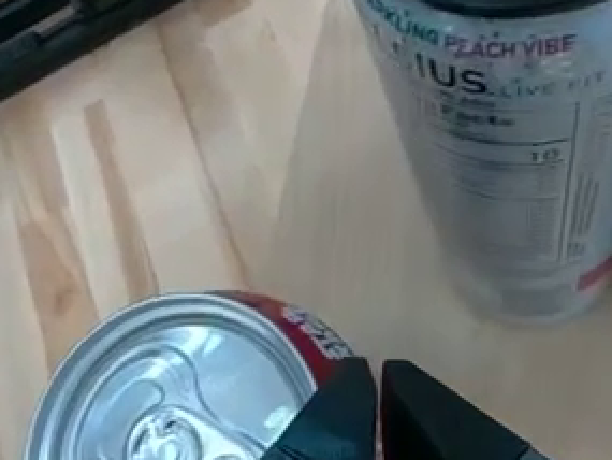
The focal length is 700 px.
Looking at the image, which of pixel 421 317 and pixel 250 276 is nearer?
pixel 421 317

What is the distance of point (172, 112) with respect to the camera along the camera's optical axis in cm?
48.7

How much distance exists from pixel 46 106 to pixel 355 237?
1.160ft

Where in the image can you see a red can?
(172, 448)

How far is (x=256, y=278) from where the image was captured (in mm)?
421

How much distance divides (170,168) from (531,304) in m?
0.320

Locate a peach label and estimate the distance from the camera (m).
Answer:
(552, 89), 0.096 m

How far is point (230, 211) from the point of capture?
1.456ft

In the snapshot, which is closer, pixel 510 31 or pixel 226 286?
pixel 510 31

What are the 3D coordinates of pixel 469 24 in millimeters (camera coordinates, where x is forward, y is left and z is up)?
(90, -21, 26)

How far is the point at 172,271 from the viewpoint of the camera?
440 millimetres

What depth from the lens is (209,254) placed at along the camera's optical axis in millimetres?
437

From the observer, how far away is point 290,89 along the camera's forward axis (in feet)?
1.528

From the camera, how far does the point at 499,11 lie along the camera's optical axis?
88 mm

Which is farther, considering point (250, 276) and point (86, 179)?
point (86, 179)

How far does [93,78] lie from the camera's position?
1.709 feet

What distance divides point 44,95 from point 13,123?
0.100 ft

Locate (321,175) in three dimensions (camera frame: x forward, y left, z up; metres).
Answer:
(0.267, -0.006, 0.020)

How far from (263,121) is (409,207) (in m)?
0.229
